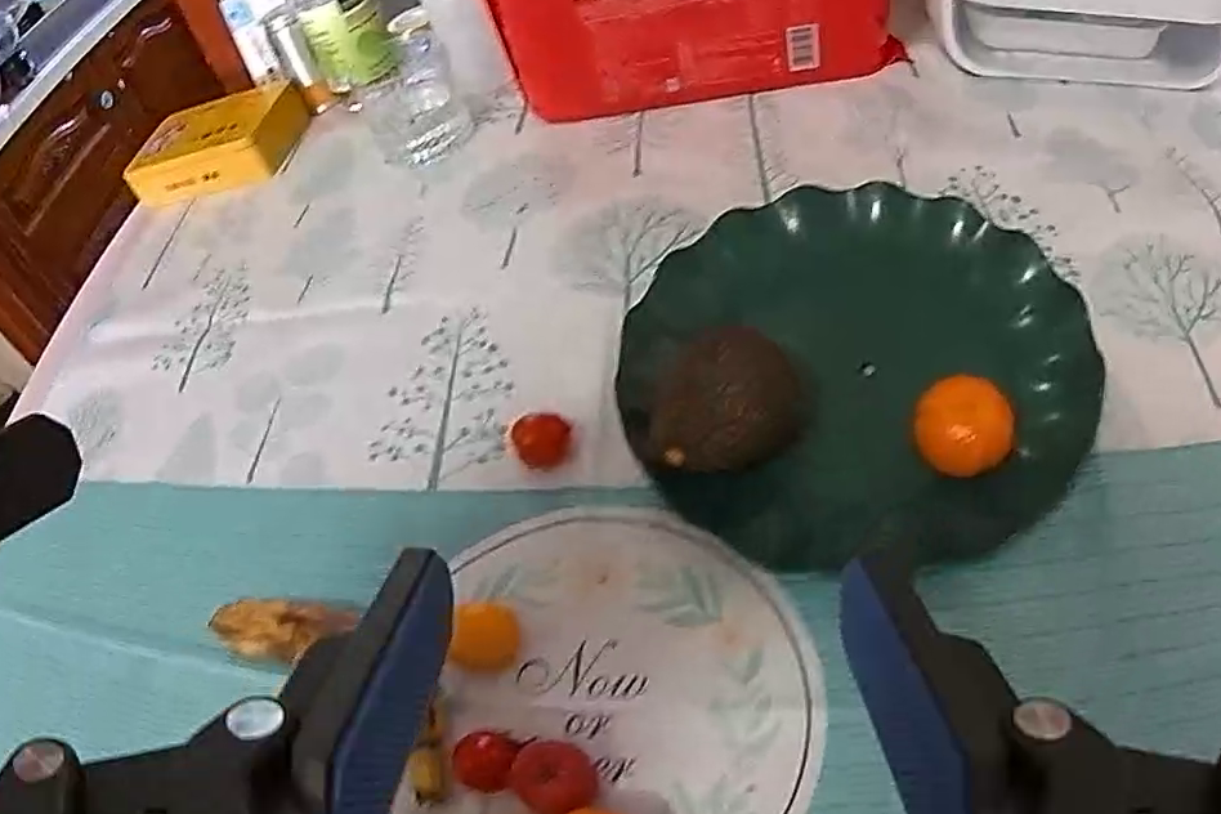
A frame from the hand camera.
Operator: If paper is unrolled rightward across the image from beyond both, which of the dark avocado or the orange at (961, 424) vanishes under it second?
Robot: The orange.
Operator: Looking at a transparency of this image from its reverse side, is the green plate at (902, 268) to the right or left?
Robot: Left.
Operator: If the arm is centered on the orange at (961, 424) and needs to be centered on the dark avocado, does it move right or left in the camera view?
Robot: Left.
Operator: Would a gripper entering from the right border of the photo reach the green plate at (902, 268) sooner than one entering from the left border?
Robot: Yes.
